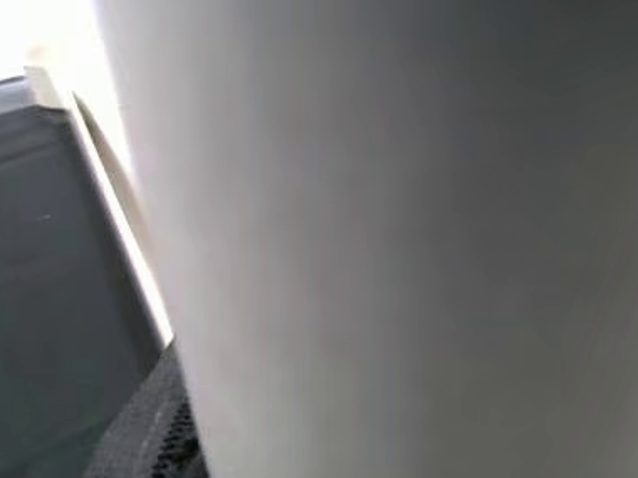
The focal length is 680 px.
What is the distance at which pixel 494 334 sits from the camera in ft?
0.163

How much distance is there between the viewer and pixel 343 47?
0.139 ft

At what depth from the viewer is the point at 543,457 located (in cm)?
5.5

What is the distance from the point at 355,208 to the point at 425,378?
0.049 ft

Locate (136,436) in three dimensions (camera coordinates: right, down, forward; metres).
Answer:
(-0.018, 0.020, 0.068)

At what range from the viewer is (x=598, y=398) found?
0.172ft

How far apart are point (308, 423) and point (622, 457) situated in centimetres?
2.7

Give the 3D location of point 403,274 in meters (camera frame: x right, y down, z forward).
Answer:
(0.006, 0.003, 0.048)

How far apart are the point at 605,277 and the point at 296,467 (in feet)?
0.103

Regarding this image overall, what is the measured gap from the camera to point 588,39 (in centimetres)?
4.0

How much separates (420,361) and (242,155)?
0.020 meters

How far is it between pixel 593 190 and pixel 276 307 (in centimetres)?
2.5

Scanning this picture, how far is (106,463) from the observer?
66mm

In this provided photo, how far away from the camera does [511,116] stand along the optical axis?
42 mm

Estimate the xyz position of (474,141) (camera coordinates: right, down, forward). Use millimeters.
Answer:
(10, -6, 43)

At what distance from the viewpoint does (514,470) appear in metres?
0.056

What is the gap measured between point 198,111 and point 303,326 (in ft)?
0.060

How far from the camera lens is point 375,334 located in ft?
0.169
